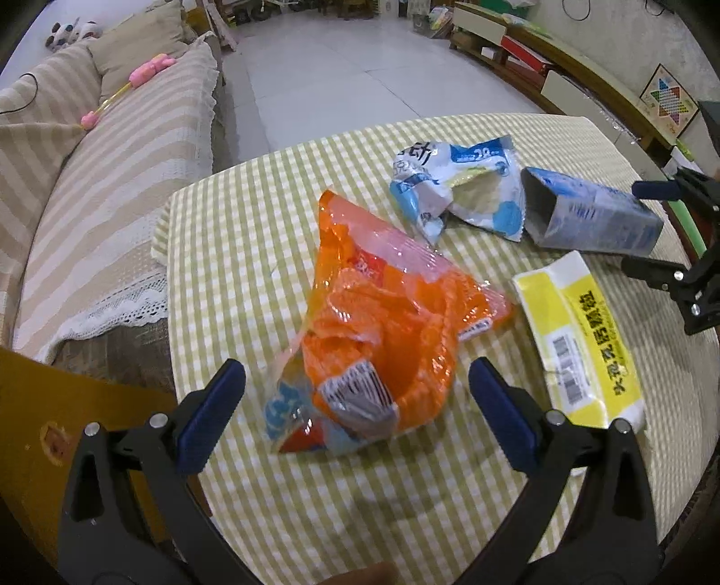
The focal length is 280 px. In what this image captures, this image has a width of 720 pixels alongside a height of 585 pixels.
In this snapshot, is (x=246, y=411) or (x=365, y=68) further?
(x=365, y=68)

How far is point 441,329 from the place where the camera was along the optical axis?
3.94 inches

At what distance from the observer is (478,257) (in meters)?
0.163

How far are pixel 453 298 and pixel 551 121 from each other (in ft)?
1.035

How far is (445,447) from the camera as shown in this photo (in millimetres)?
119

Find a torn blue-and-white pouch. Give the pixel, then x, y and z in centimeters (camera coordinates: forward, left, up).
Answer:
(455, 189), at (14.6, -5.6, 5.4)

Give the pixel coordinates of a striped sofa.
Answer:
[90, 180]

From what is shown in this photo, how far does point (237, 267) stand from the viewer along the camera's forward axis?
0.168 meters

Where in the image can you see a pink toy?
(144, 77)

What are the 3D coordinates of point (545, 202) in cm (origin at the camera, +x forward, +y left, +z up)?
(13.8, -11.7, 5.0)

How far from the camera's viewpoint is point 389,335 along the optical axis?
91 millimetres

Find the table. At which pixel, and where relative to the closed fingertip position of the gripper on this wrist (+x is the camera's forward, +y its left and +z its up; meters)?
[234, 252], offset (0.042, 0.082, 0.055)

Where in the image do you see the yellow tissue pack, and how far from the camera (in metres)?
(581, 342), 0.107 metres

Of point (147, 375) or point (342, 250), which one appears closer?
point (342, 250)

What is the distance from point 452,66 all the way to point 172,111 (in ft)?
5.103

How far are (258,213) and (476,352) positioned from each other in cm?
16.9

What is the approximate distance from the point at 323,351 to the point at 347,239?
0.059 m

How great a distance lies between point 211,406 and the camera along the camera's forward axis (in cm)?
7.7

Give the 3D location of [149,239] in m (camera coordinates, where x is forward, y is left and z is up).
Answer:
(0.251, 0.240, 0.050)

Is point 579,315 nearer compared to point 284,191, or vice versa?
point 579,315

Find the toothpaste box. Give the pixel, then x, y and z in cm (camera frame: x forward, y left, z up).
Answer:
(590, 216), at (12.9, -15.1, 4.3)

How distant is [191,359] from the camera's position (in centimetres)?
14.3

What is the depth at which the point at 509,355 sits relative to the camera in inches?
5.38
